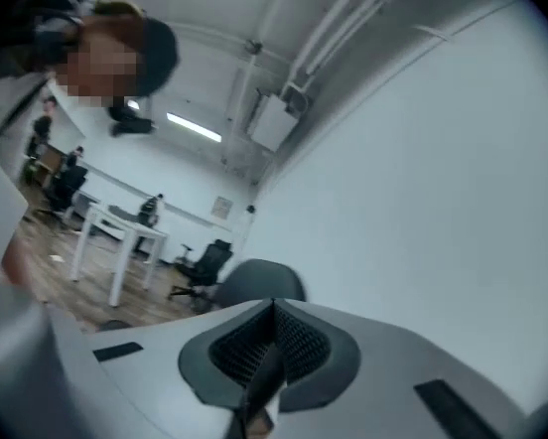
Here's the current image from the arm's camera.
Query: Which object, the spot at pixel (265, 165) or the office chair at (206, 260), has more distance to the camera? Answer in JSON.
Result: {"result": "spot at pixel (265, 165)"}
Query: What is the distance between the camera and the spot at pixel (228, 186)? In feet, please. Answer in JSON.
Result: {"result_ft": 14.0}
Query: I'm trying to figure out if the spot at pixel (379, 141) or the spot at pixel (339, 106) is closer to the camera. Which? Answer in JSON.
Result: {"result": "spot at pixel (379, 141)"}
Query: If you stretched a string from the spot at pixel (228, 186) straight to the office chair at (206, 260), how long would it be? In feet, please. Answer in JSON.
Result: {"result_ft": 8.5}
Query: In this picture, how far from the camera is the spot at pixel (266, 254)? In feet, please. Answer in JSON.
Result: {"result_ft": 4.9}
